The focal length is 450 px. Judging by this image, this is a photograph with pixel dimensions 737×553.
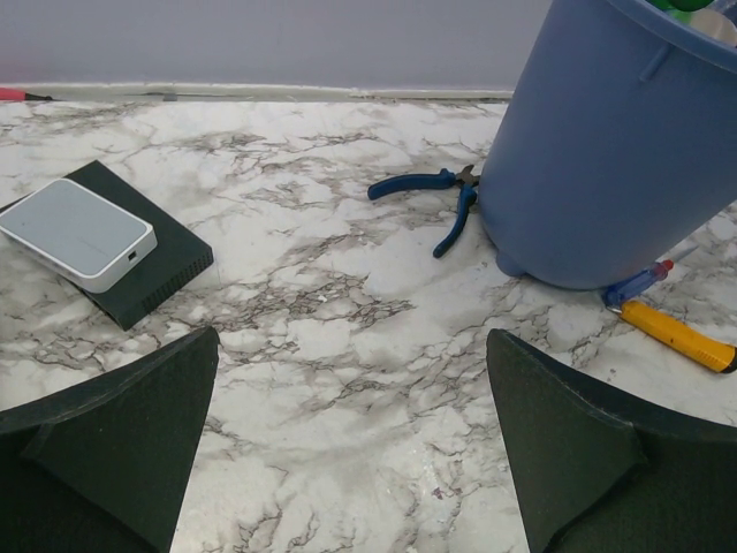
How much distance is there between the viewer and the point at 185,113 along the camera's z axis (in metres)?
0.541

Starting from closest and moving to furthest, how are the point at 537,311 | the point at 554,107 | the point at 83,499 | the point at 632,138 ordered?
the point at 83,499, the point at 632,138, the point at 554,107, the point at 537,311

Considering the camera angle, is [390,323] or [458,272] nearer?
[390,323]

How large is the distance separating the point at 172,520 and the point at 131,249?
0.307m

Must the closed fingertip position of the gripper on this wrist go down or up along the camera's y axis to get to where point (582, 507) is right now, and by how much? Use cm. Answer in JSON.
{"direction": "down", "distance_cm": 2.4}

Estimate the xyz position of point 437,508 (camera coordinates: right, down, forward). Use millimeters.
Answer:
(50, 174, 345)

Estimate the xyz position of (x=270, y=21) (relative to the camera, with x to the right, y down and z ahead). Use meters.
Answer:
(-0.125, -0.319, 0.547)

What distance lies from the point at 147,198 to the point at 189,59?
218mm

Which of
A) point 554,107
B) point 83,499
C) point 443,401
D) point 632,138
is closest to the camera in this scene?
point 83,499

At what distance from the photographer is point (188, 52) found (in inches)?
21.77

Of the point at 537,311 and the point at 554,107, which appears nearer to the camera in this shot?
the point at 554,107

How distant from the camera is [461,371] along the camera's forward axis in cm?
41.6

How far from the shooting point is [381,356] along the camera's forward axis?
0.409 m

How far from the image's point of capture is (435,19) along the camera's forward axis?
59.7cm

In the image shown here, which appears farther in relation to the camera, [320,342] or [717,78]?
[320,342]

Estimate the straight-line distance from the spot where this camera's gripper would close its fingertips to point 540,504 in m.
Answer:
0.072

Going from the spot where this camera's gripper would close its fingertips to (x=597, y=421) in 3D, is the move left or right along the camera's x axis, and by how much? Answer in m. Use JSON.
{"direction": "right", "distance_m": 0.046}

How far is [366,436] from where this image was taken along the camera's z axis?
1.202 feet

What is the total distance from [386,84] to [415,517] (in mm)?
569

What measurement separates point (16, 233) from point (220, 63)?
0.338m

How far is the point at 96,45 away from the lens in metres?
0.519

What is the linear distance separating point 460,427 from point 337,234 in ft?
0.748

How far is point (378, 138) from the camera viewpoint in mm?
581

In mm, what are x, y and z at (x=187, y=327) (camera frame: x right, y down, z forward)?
(-160, 39, 389)

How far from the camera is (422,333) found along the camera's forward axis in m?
0.430

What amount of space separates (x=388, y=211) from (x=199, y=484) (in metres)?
0.327

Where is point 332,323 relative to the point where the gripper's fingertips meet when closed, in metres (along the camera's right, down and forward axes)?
(-0.030, 0.019, 0.269)
